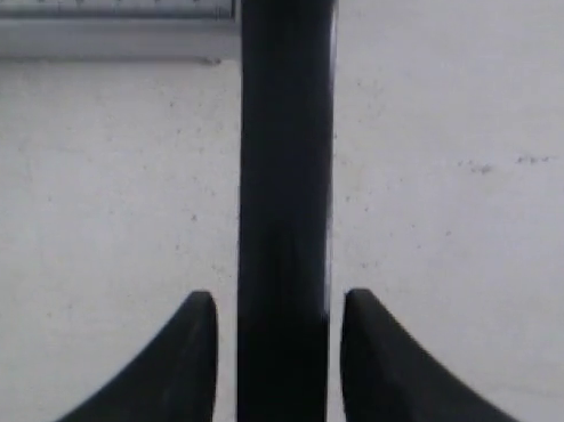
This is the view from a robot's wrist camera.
3D dist the point at [218, 196] to the point at [323, 343] - 91 mm
the point at [560, 34] vs the point at [323, 343] closest - the point at [323, 343]
the point at [442, 97] distance from lens - 179 mm
the point at [494, 301] distance from viewpoint - 178 mm
the point at [82, 181] distance from lens - 182 mm
Euclidean distance the point at [494, 301] to the point at [82, 181] - 136 mm
range to the point at [218, 196] - 181 mm
the point at [517, 283] distance from viewpoint - 178 mm
